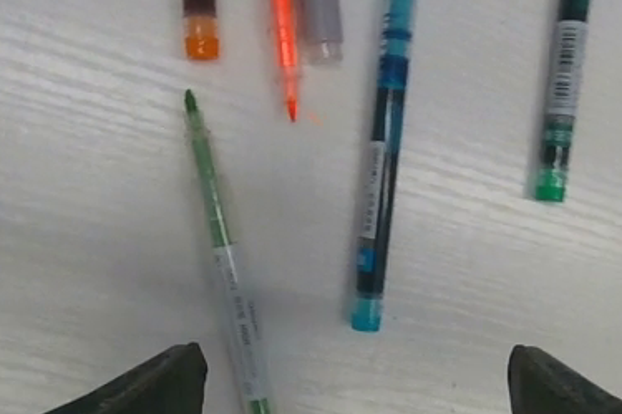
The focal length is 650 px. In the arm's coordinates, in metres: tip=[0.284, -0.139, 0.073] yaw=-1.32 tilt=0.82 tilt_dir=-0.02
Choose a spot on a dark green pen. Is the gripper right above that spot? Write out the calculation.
Dark green pen: pixel (566, 47)
Where the gripper would land: (310, 319)
Offset right in the picture ≈ 0.083 m
Offset up in the picture ≈ 0.088 m
Picture right, in the arm's axes = (cos(yaw), sin(yaw)) = (cos(-1.32), sin(-1.32)) = (0.248, -0.969)
Picture up, in the arm's axes = (-sin(yaw), cos(yaw)) = (0.969, 0.248)
Move = offset right · picture right + offset up · picture up = 0.083 · (0.248, -0.969) + 0.088 · (0.969, 0.248) = (0.106, -0.059) m
Goal = tip + move = (0.284, -0.139) + (0.106, -0.059) = (0.390, -0.198) m
Length of the move = √(0.106² + (-0.059)²) = 0.121 m
Lined up (within 0.02 m)? 0.121 ≥ 0.02, so no
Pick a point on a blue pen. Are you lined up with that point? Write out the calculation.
Blue pen: pixel (380, 154)
Where the gripper would land: (310, 319)
Offset right in the picture ≈ 0.021 m
Offset up in the picture ≈ 0.051 m
Picture right, in the arm's axes = (cos(yaw), sin(yaw)) = (cos(-1.32), sin(-1.32)) = (0.248, -0.969)
Picture up, in the arm's axes = (-sin(yaw), cos(yaw)) = (0.969, 0.248)
Move = offset right · picture right + offset up · picture up = 0.021 · (0.248, -0.969) + 0.051 · (0.969, 0.248) = (0.055, -0.008) m
Goal = tip + move = (0.284, -0.139) + (0.055, -0.008) = (0.339, -0.147) m
Length of the move = √(0.055² + (-0.008)²) = 0.056 m
Lined up (within 0.02 m)? 0.056 ≥ 0.02, so no
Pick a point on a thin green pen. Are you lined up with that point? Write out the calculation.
Thin green pen: pixel (231, 303)
Where the gripper would land: (310, 319)
Offset right in the picture ≈ -0.024 m
Offset up in the picture ≈ 0.006 m
Picture right, in the arm's axes = (cos(yaw), sin(yaw)) = (cos(-1.32), sin(-1.32)) = (0.248, -0.969)
Picture up, in the arm's axes = (-sin(yaw), cos(yaw)) = (0.969, 0.248)
Move = offset right · picture right + offset up · picture up = -0.024 · (0.248, -0.969) + 0.006 · (0.969, 0.248) = (0.000, 0.025) m
Goal = tip + move = (0.284, -0.139) + (0.000, 0.025) = (0.284, -0.114) m
Length of the move = √(0.000² + 0.025²) = 0.025 m
Lined up (within 0.02 m)? 0.025 ≥ 0.02, so no
